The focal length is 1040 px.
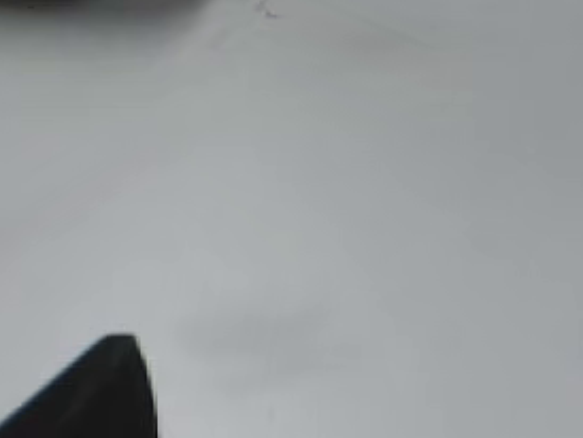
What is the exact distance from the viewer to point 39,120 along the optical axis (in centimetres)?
43.8

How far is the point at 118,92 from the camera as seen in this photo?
1.448 ft

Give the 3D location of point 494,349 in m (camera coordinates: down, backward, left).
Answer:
(0.045, -0.355, -0.070)

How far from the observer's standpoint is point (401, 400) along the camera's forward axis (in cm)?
35.0

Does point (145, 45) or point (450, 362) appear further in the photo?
point (145, 45)

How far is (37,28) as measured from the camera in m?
0.46

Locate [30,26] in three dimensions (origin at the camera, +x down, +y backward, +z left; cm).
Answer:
(-8.2, -46.5, 11.0)

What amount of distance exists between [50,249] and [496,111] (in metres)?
0.18

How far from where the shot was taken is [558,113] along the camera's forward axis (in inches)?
16.04

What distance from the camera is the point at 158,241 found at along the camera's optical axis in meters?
0.40

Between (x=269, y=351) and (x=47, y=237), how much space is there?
9.9cm

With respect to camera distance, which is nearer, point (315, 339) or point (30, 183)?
point (315, 339)

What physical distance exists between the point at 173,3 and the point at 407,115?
0.395 ft

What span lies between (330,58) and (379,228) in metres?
0.09

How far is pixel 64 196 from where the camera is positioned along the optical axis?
416 mm

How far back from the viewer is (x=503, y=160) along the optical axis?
399 mm

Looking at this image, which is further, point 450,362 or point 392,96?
point 392,96

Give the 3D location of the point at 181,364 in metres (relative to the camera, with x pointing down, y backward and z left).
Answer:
(0.050, -0.369, 0.037)

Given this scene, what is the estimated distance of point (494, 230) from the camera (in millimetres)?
382

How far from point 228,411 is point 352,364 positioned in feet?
0.14

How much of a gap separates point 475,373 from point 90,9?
23.6cm
